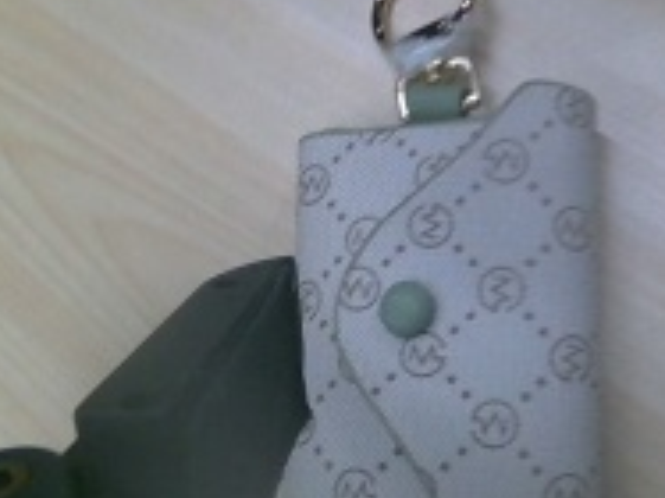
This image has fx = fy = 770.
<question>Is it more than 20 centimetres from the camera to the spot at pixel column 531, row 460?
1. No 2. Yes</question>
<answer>1. No</answer>
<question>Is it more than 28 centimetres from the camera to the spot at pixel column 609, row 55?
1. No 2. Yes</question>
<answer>1. No</answer>
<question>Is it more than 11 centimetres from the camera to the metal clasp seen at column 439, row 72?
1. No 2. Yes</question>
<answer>2. Yes</answer>
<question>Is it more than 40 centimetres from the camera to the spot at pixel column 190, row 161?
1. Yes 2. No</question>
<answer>2. No</answer>
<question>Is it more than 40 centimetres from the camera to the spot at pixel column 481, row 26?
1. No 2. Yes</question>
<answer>1. No</answer>
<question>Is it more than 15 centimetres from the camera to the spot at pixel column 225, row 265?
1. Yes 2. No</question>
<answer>1. Yes</answer>
